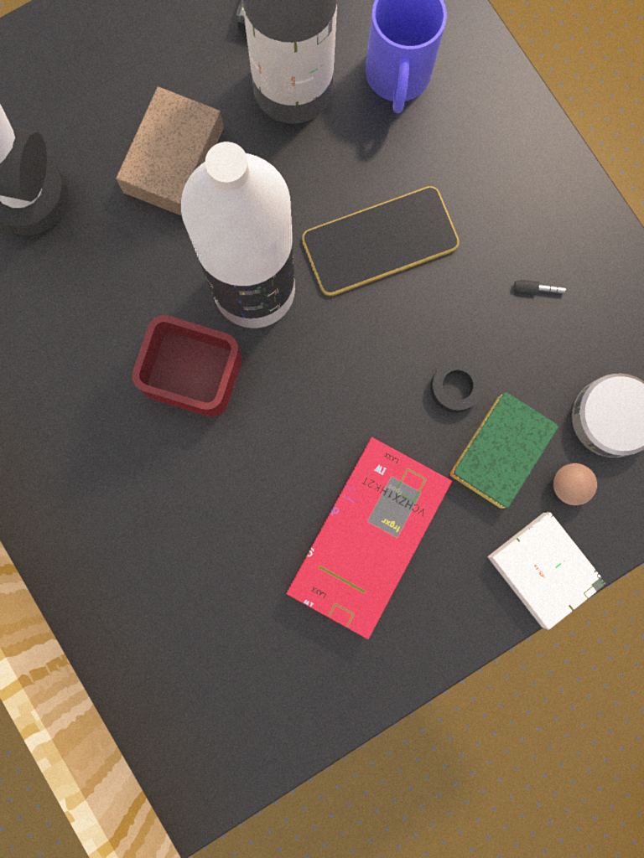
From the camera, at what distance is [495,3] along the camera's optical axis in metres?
1.913

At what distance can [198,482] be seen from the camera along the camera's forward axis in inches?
34.79

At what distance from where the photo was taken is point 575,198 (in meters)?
0.928

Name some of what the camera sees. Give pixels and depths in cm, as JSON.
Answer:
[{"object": "bin", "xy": [187, 365], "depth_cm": 89.6}, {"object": "box", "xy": [168, 148], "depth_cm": 88.7}]

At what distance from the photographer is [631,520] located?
88.6cm

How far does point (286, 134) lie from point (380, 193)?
0.123m

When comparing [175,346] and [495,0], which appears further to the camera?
[495,0]

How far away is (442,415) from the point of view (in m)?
0.897

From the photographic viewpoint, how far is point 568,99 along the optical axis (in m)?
1.888

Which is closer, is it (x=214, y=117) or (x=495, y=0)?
(x=214, y=117)

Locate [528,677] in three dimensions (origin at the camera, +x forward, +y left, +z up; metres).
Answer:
(1.731, -0.423, -0.508)

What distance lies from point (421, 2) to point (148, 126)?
31.0cm

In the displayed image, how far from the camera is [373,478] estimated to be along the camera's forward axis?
2.792 ft

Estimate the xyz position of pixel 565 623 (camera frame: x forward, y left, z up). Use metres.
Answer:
(1.746, -0.502, -0.402)

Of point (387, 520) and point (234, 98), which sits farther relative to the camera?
point (234, 98)

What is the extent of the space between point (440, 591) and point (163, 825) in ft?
1.188

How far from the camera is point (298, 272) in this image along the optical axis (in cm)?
91.3

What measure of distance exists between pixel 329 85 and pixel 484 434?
407mm
